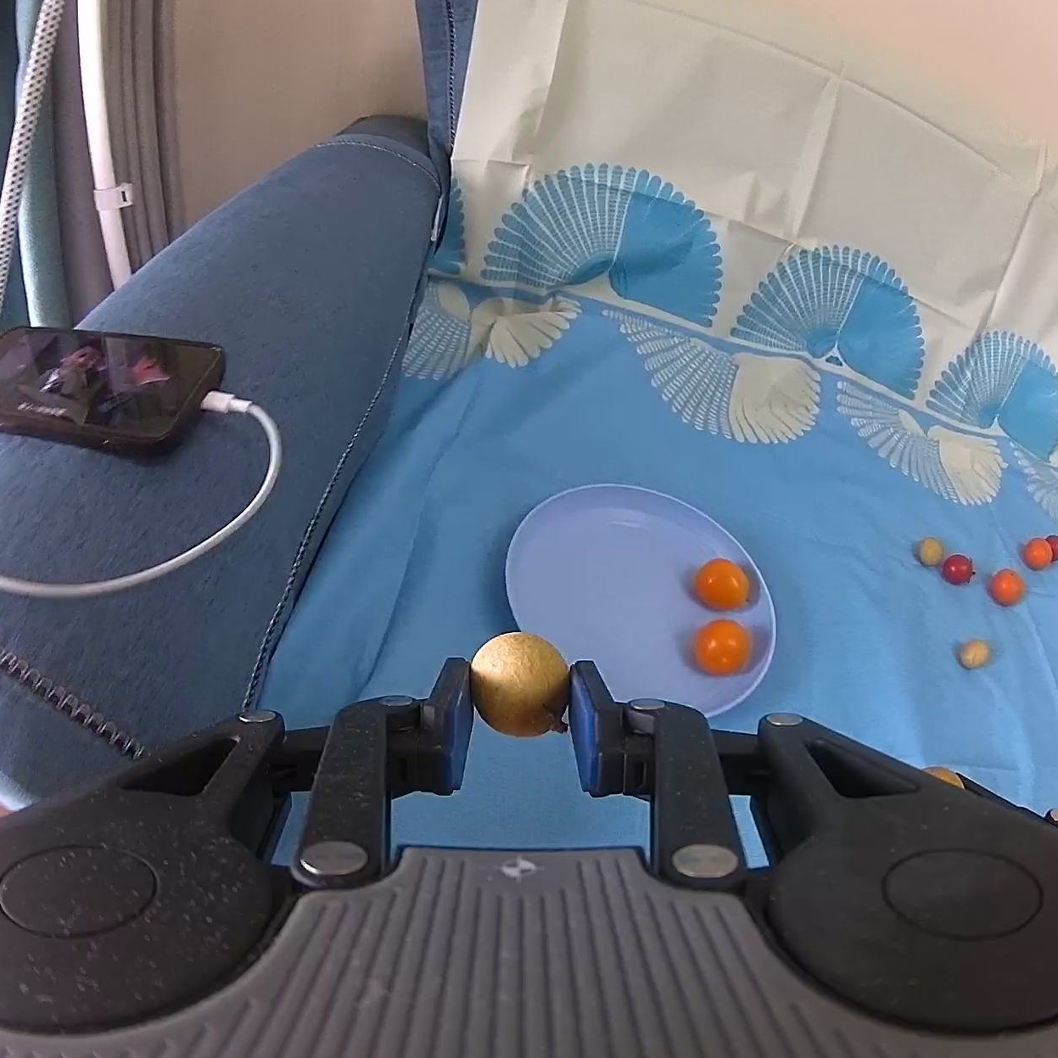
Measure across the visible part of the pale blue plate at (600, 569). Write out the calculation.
True size ~ 19.2 cm
Edges: (531, 511), (760, 680)
Size in pixels = sqrt((760 - 531)**2 + (680 - 511)**2) = 285 px
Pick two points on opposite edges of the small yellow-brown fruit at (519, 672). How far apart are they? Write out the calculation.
True size ~ 2.2 cm
Edges: (519, 632), (519, 736)
Size in pixels = 736 - 632 = 104 px
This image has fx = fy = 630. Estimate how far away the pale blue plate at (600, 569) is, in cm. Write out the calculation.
Distance from the camera = focal length * true size / size in pixels = 630 * 19.2 / 285 = 42.4 cm
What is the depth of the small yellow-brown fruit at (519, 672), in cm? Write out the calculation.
Distance from the camera = focal length * true size / size in pixels = 630 * 2.2 / 104 = 13.3 cm
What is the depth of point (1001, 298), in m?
0.597
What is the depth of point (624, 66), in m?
0.506
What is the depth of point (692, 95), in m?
0.518
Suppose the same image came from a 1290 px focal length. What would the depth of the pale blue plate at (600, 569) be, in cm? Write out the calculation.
Distance from the camera = focal length * true size / size in pixels = 1290 * 19.2 / 285 = 86.9 cm
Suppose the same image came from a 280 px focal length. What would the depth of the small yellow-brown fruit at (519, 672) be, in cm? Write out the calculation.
Distance from the camera = focal length * true size / size in pixels = 280 * 2.2 / 104 = 5.9 cm
